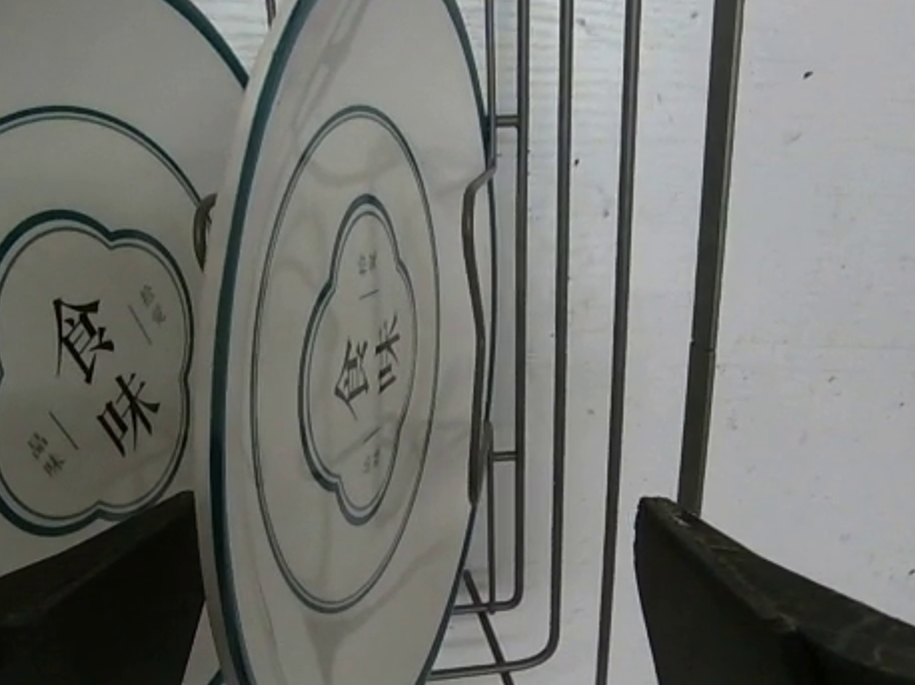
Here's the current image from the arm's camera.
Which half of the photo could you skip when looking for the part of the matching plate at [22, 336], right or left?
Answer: Right.
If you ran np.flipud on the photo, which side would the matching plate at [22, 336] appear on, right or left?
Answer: Left.
